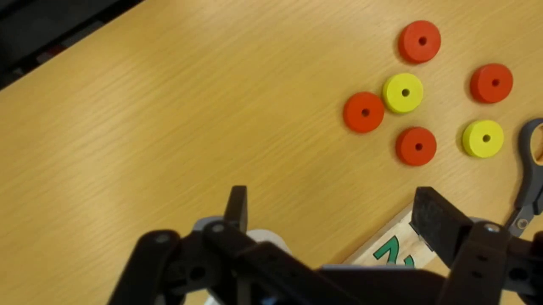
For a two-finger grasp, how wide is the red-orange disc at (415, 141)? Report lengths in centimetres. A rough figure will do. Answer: 4 centimetres
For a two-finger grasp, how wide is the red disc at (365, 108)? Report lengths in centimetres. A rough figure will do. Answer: 4 centimetres
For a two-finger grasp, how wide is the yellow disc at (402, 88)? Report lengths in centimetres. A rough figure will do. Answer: 4 centimetres
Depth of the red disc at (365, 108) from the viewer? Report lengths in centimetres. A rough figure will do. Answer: 28 centimetres
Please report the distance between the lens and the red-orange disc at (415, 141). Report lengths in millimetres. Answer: 288 millimetres
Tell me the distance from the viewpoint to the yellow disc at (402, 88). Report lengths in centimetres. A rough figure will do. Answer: 28 centimetres
